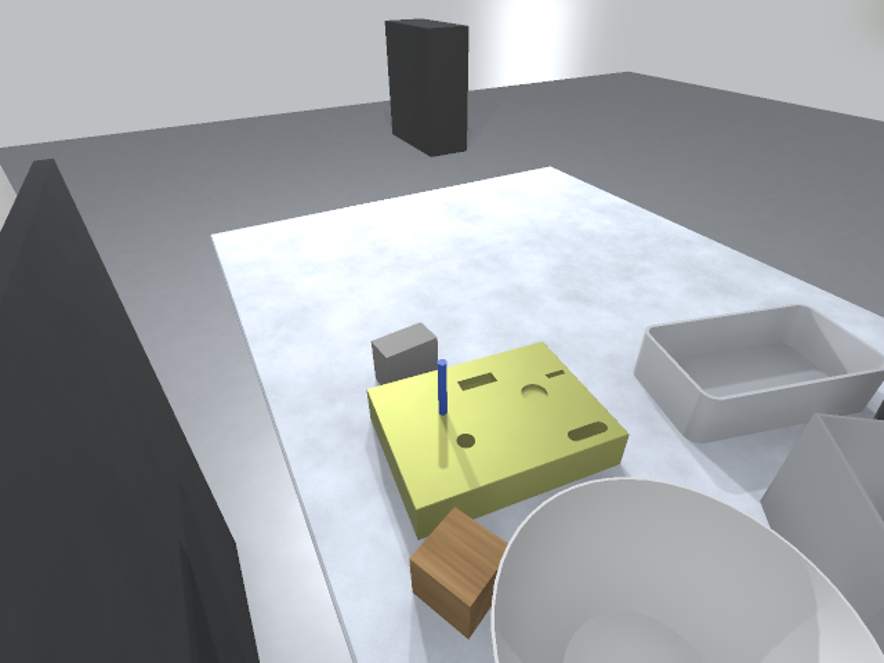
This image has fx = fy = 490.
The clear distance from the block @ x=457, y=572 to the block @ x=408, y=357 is 14.5 cm.
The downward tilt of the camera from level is 36°.
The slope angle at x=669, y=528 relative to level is 64°.
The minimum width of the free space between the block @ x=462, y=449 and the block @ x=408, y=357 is 1.9 cm.
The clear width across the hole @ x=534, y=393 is 2.0 cm.
